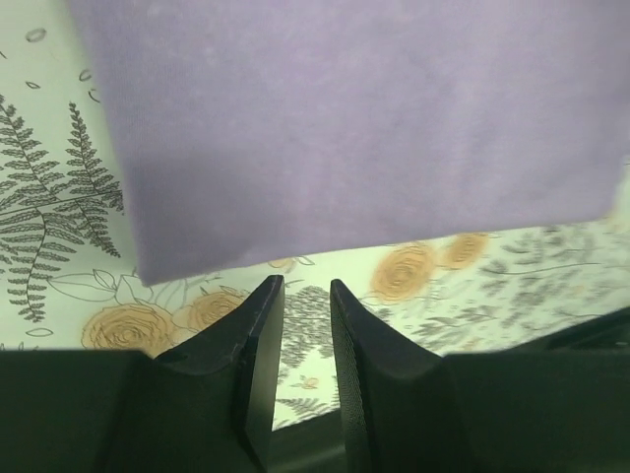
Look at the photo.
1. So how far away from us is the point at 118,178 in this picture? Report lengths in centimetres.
14.3
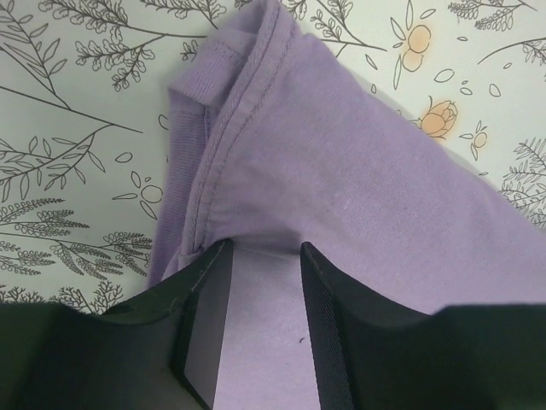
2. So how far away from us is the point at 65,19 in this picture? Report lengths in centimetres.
10.4
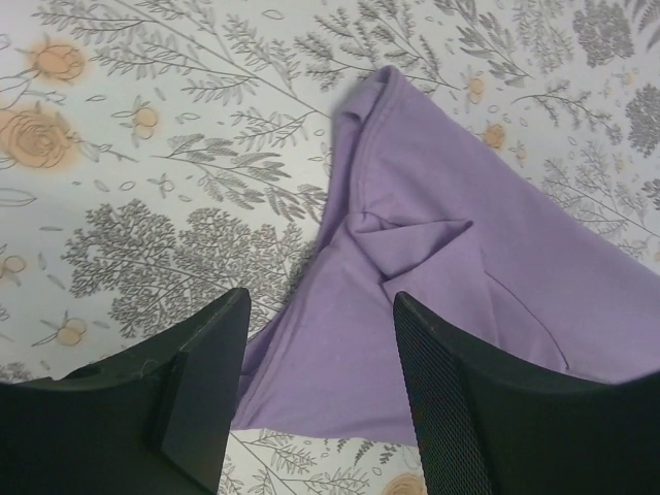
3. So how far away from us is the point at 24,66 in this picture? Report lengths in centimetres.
18.9
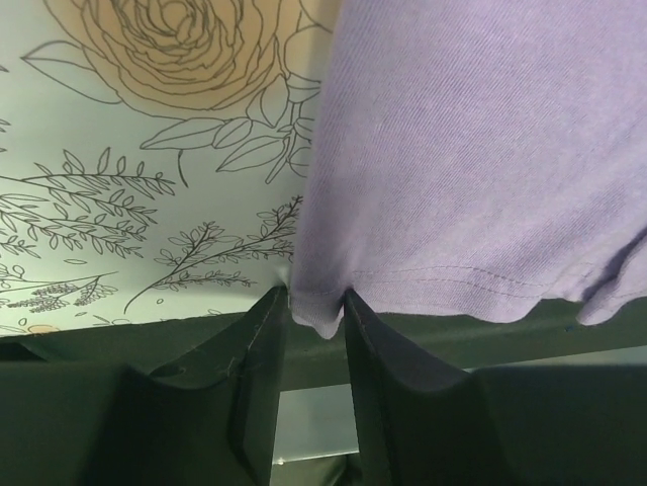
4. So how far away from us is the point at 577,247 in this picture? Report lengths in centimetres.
13.1
